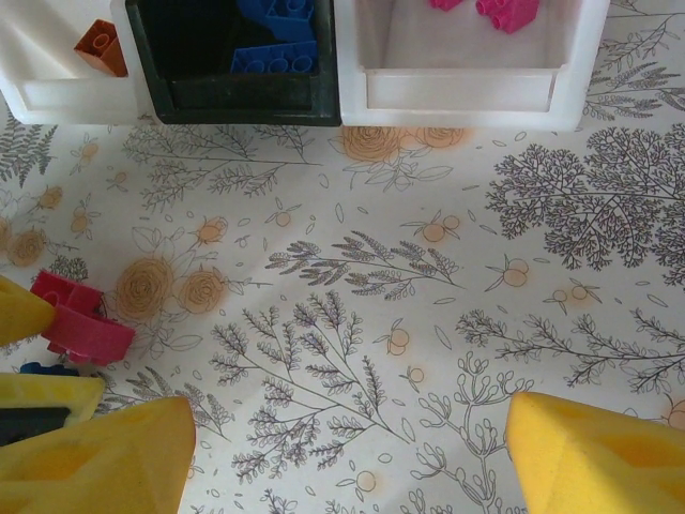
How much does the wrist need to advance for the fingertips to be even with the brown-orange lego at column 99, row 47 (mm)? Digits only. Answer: 278
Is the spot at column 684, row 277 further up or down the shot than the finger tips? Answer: up
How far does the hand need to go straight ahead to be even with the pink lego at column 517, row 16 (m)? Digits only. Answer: 0.214
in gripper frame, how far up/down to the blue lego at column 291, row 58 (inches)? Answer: up by 2.9
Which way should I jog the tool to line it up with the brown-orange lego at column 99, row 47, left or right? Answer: left
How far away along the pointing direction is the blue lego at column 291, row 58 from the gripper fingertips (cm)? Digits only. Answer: 22.1
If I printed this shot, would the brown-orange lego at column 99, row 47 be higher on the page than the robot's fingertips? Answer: yes
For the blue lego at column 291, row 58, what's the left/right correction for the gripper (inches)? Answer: left by 1.3
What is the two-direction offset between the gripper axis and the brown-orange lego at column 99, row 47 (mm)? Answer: left by 183; up by 83
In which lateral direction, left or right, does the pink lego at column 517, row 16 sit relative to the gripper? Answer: right
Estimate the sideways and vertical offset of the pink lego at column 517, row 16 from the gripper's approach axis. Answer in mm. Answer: right by 103; up by 97
